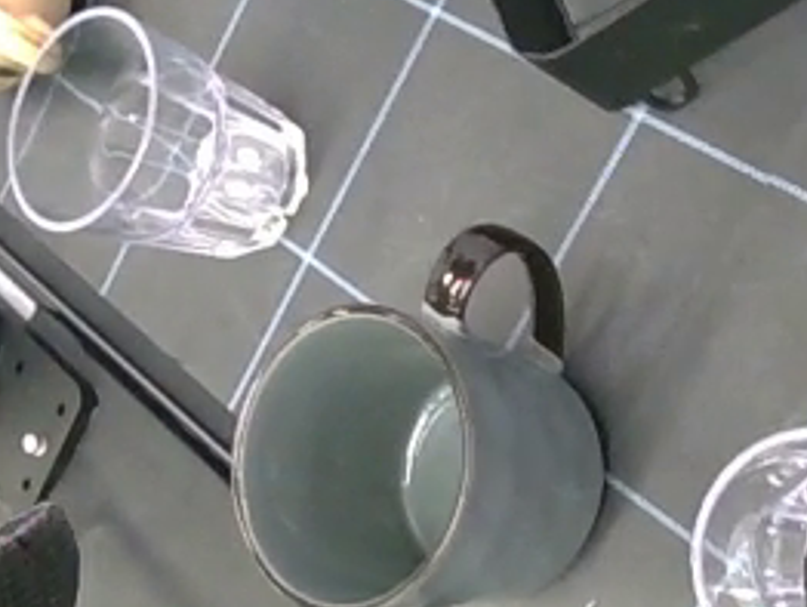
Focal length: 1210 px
<question>depth of the glossy grey mug</question>
<answer>I'd estimate 0.437 m.</answer>
<question>Grasp planning: width of the glossy grey mug?</question>
<answer>That'd be about 0.110 m.</answer>
